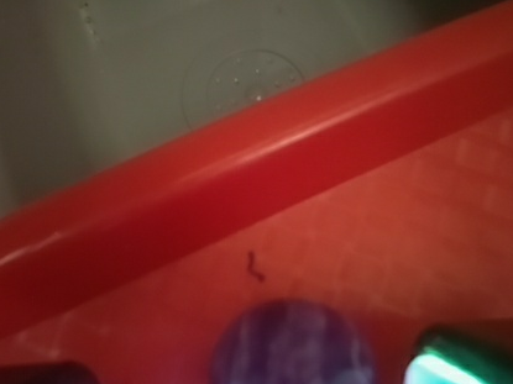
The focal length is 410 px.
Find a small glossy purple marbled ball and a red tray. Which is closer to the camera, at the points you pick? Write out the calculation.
Small glossy purple marbled ball: at (291, 371), depth ~ 5.7 cm
Red tray: at (477, 171), depth ~ 8.4 cm
Comparison: 5.7 < 8.4
Closer to the camera: small glossy purple marbled ball
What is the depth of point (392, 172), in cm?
8.4
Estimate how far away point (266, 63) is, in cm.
15.3
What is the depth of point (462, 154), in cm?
8.5
